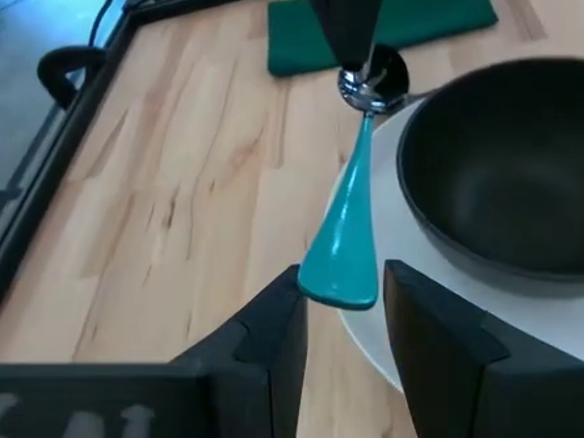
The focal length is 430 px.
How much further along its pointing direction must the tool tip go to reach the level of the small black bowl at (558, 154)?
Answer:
Around 170 mm to go.
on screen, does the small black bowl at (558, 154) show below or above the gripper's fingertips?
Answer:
In the 2D image, the small black bowl at (558, 154) is above the gripper's fingertips.
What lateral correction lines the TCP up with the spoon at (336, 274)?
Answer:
Just about 3 mm to the left.
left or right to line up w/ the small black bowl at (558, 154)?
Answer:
Right for the small black bowl at (558, 154).
